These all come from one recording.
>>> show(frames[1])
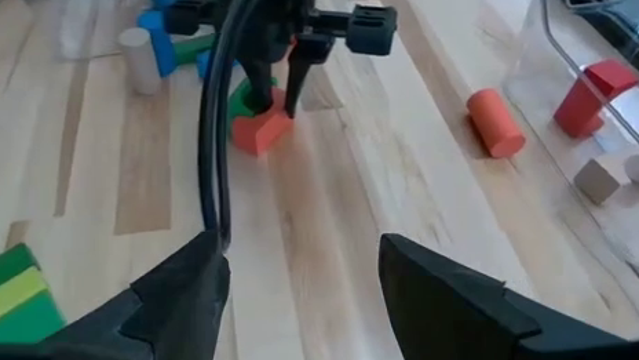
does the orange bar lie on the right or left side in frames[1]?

right

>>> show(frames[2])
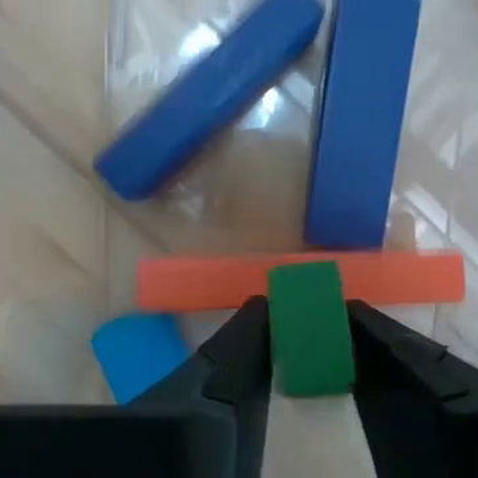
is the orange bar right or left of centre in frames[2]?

right

